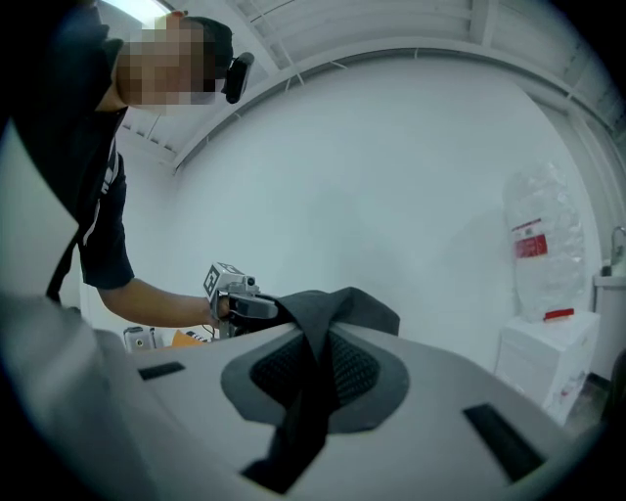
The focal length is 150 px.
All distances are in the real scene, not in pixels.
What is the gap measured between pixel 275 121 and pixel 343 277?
46.81 inches

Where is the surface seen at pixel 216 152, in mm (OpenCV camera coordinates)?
(-1018, -1005, 1163)

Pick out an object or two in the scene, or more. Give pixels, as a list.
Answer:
- red label (540,245)
- white stand (548,362)

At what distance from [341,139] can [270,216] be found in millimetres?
547

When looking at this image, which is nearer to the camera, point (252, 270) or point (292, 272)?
point (292, 272)

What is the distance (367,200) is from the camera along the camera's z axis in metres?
0.565

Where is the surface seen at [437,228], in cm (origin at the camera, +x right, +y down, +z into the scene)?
(43.3, -8.3, 44.6)

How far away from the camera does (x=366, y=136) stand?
1.958 feet

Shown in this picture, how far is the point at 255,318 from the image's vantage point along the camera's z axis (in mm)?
214

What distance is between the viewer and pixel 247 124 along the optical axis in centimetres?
101.9

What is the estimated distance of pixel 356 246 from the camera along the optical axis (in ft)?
1.830

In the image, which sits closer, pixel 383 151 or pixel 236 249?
pixel 383 151

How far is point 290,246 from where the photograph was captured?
0.676 meters

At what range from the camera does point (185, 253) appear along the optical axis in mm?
1140

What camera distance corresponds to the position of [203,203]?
108.9cm

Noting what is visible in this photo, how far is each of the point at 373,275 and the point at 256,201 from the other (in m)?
0.739

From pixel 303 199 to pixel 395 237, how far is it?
44.1 centimetres

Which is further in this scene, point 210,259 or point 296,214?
point 210,259
